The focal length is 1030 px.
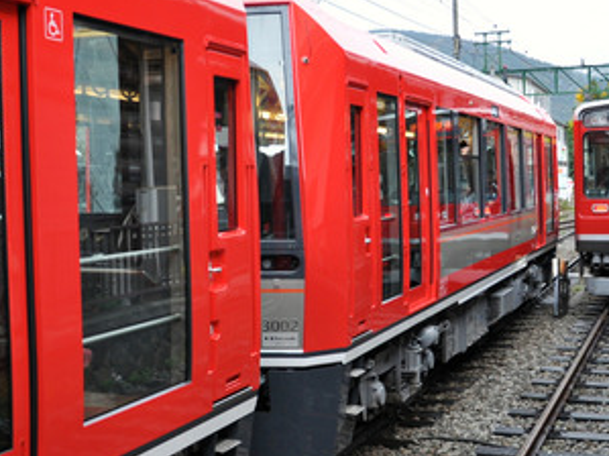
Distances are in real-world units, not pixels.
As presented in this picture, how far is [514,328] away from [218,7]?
10.6 meters

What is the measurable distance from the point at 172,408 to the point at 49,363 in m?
1.03

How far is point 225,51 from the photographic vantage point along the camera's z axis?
490 cm

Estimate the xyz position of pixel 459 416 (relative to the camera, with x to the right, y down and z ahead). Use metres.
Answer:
(1.35, 1.66, 9.27)

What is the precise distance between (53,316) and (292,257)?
3.03m

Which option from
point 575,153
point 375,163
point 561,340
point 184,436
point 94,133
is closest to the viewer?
point 94,133

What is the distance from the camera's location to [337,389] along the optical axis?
6409 millimetres

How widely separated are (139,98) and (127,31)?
280 millimetres

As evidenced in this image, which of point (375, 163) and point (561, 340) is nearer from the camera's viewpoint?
point (375, 163)

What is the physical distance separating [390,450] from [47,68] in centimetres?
538

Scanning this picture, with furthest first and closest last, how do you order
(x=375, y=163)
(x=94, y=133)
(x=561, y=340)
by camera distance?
(x=561, y=340), (x=375, y=163), (x=94, y=133)

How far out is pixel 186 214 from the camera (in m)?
4.50

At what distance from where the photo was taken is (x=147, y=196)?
13.8 ft

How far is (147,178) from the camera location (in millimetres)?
4230

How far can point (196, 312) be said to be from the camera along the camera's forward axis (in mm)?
4553

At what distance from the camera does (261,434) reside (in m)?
6.31

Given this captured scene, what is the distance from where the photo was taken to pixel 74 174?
3559 millimetres

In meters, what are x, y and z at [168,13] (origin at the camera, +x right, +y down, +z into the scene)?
(-0.57, -0.91, 4.28)

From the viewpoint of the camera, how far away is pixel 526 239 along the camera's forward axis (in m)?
14.2

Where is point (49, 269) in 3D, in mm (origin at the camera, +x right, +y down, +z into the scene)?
(-857, 141, 3411)

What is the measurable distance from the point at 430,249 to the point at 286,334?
266 centimetres

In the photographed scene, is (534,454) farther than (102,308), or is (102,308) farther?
(534,454)

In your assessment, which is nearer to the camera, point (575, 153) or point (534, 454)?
point (534, 454)
